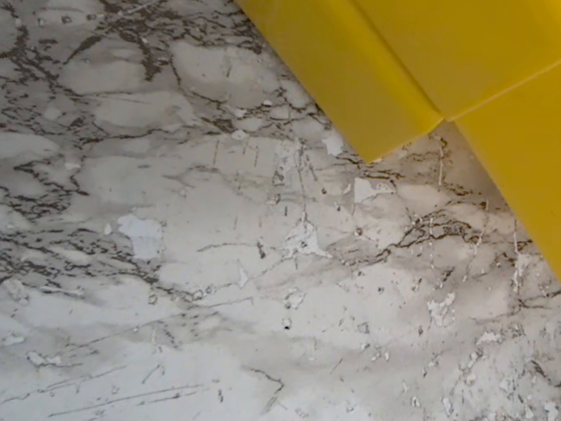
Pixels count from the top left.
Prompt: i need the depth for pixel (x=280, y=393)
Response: About 235 mm from the camera.

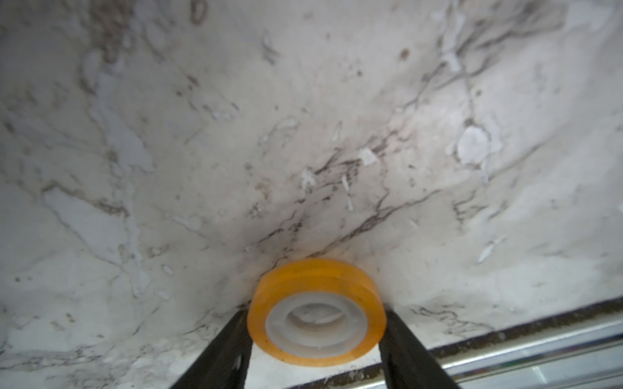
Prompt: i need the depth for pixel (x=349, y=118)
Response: About 58 mm from the camera.

